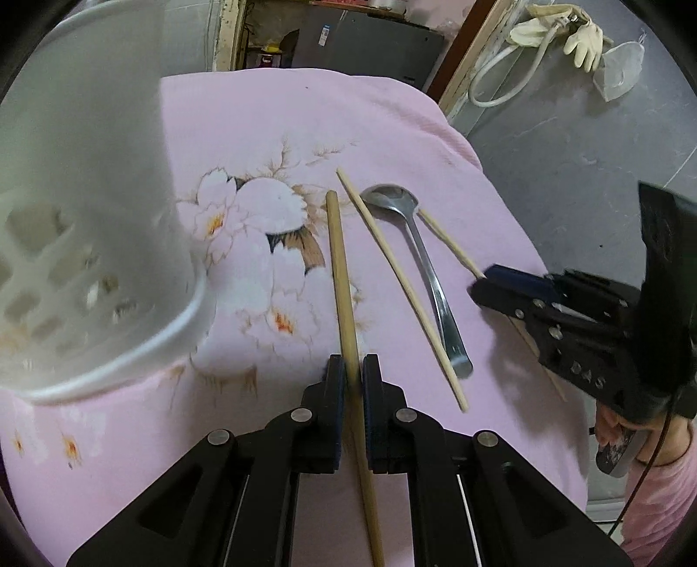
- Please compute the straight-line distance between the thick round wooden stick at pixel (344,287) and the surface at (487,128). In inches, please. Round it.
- Around 37 inches, point to point.
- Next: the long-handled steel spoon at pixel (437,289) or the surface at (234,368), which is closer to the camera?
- That would be the surface at (234,368).
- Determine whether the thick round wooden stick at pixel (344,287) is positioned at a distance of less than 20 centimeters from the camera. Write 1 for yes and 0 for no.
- 1
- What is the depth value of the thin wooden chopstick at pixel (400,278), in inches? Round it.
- Looks like 6 inches.
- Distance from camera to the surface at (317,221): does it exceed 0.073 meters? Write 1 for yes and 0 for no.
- 1
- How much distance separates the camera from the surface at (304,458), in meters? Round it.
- 0.06 meters from the camera.
